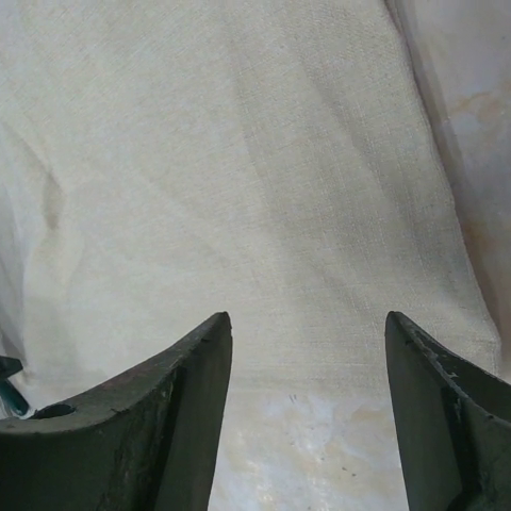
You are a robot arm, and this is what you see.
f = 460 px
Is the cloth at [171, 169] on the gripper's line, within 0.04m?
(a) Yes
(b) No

(b) No

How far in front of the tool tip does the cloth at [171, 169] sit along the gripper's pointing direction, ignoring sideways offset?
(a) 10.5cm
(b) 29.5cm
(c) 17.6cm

(a) 10.5cm

